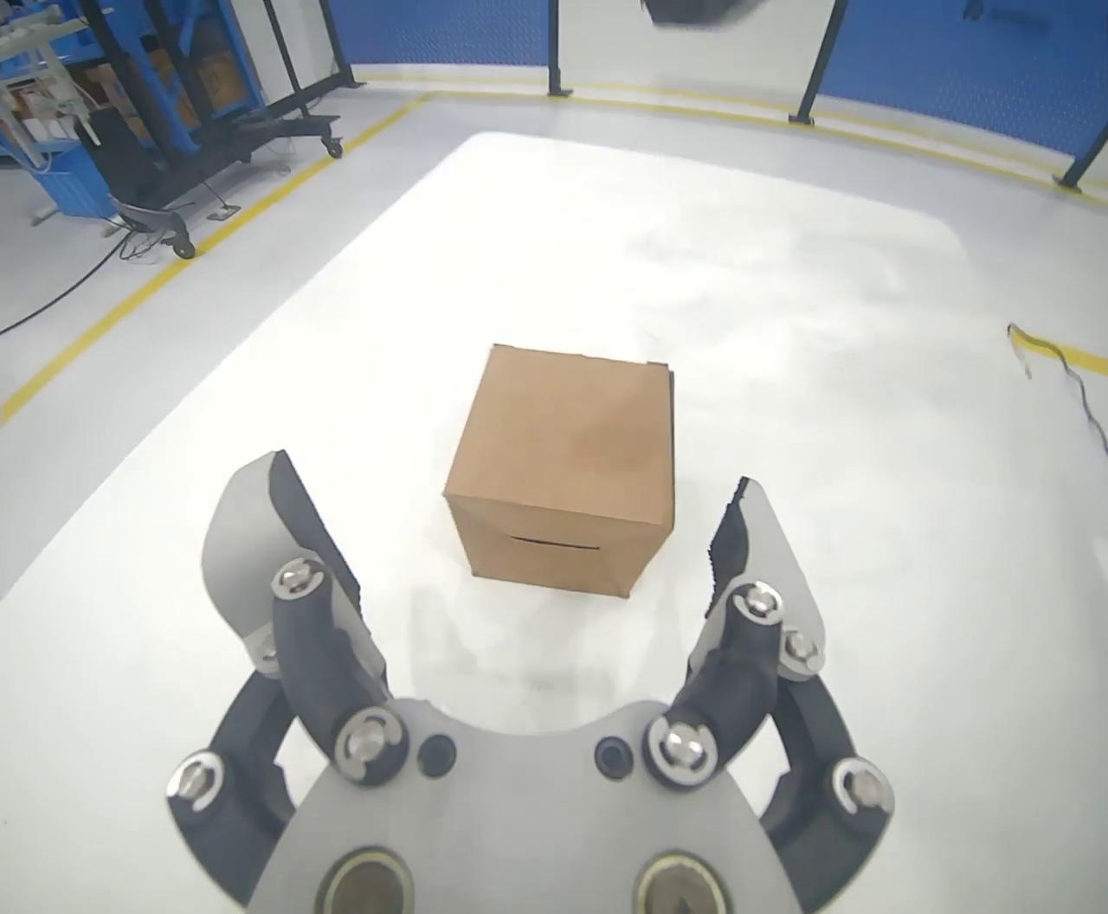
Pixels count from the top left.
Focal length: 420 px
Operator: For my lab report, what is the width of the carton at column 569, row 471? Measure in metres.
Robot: 0.081 metres.
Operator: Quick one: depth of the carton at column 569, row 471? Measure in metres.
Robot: 0.150 metres.
